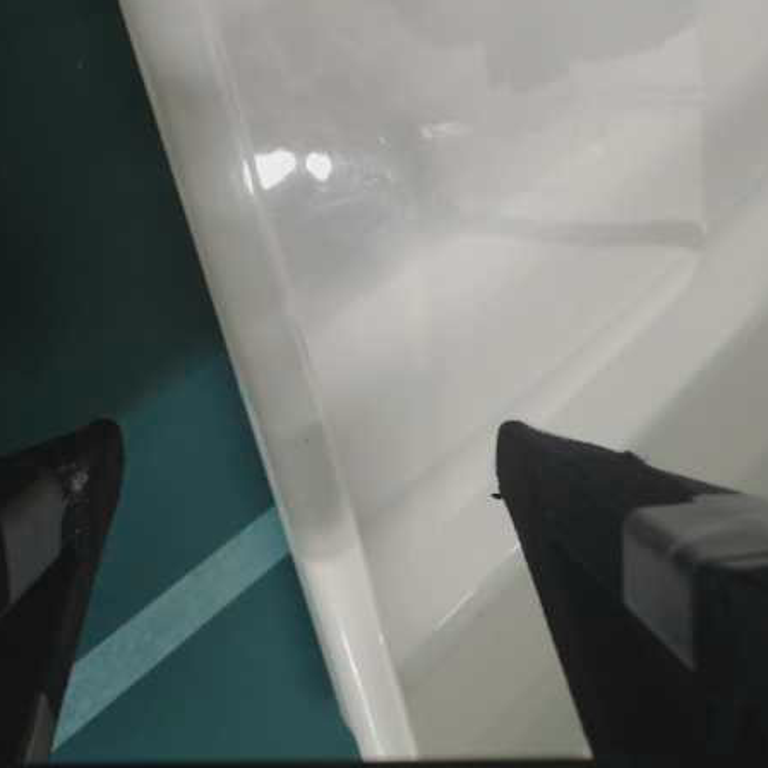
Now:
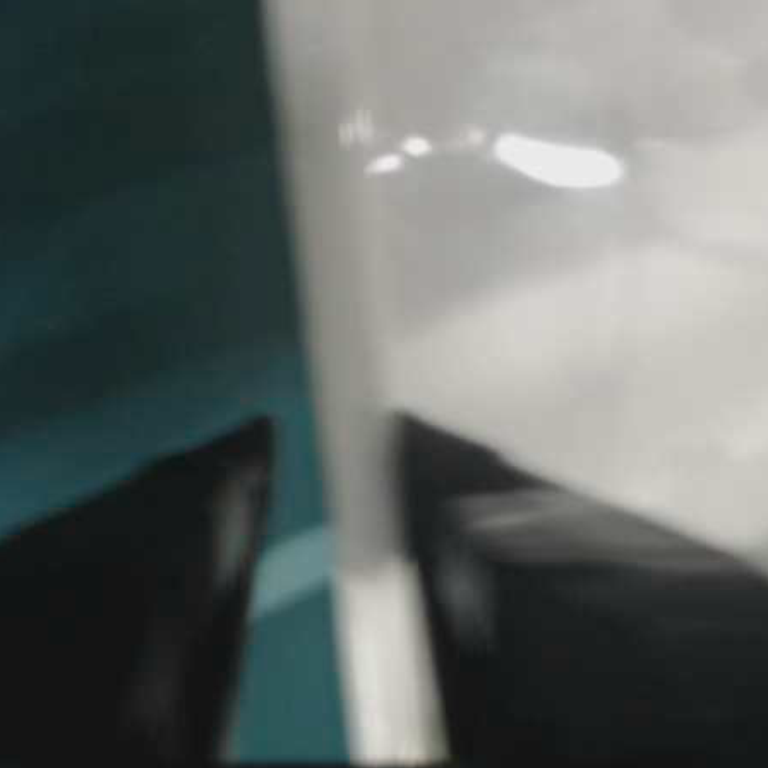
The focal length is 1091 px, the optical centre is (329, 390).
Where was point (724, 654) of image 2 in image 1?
on the gripper
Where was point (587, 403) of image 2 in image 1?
[398, 364]
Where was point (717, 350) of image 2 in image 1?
[489, 291]
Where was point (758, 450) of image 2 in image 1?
[544, 373]
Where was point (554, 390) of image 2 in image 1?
[368, 358]
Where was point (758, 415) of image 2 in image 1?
[536, 342]
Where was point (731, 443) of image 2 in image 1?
[521, 372]
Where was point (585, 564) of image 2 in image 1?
on the gripper
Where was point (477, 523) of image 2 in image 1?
moved
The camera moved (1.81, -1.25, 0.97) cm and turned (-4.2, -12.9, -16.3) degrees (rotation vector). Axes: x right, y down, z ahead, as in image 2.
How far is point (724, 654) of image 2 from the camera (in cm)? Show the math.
In image 1: it moves with the camera, so can't triangulate
Depth ≈ 9.1 cm
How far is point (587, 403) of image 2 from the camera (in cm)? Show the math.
In image 1: (398, 364)
Lens distortion: small
With the camera's turn undone = (398, 364) rotated by (4.2, 12.9, 16.3) degrees = (667, 339)
Parallax in x = 667 - 587 = 80 px
Pixels from centre = 667 - 329 = 338 px
Depth = (focal length · move right - pixels from centre · move ahead) / parallax = (1091 · 1.81 - 338 · 0.97) / 80 = (1974.71 - 327.86) / 80 = 1646.85 / 80 = 20.6 cm
